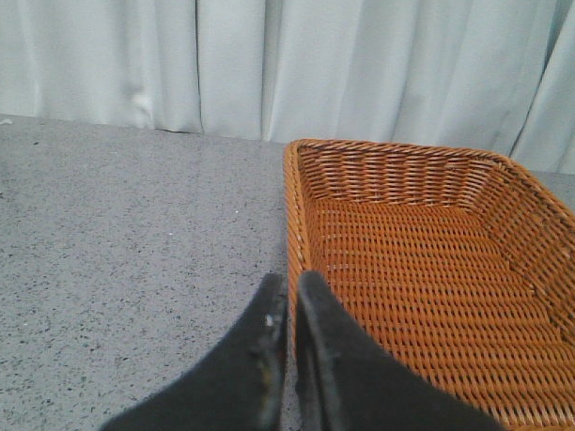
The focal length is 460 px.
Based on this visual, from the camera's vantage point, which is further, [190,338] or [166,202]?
[166,202]

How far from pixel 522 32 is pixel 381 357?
579 mm

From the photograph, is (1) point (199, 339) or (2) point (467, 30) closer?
(1) point (199, 339)

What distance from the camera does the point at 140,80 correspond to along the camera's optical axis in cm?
58.8

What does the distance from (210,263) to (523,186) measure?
0.979ft

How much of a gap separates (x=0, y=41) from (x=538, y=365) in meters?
0.667

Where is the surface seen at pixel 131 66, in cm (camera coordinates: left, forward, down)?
(19.6, 57.9, -18.8)

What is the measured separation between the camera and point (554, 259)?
1.221 ft

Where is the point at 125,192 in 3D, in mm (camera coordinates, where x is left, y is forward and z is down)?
(164, 473, -24)

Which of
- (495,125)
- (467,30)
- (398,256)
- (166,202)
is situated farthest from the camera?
(495,125)

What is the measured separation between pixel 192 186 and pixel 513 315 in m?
0.327

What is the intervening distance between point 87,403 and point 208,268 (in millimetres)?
138

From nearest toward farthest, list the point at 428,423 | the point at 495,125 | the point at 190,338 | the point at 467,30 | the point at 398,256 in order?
the point at 428,423 → the point at 190,338 → the point at 398,256 → the point at 467,30 → the point at 495,125

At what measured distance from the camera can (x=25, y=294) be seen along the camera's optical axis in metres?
0.335

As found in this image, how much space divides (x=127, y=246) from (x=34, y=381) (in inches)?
5.46

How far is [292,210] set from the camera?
1.128ft

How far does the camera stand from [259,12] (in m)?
0.534

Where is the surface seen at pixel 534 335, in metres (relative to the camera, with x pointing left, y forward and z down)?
(-0.176, 0.336, 0.086)

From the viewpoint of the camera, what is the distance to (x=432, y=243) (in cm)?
42.5

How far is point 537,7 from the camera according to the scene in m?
0.525

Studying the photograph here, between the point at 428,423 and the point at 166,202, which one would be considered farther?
the point at 166,202

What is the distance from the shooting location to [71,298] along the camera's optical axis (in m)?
0.336

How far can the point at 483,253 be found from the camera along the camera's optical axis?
0.418 m
